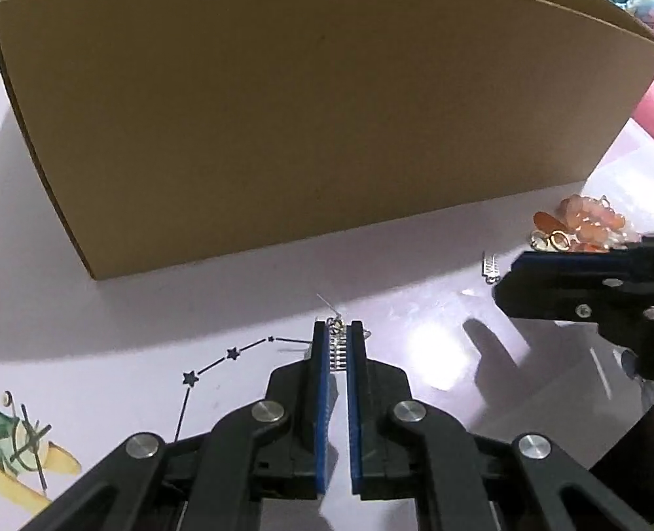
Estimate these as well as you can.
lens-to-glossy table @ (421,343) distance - 147 millimetres.
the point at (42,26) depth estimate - 60 millimetres.
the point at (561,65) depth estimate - 125 millimetres.
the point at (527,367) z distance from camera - 146 millimetres.
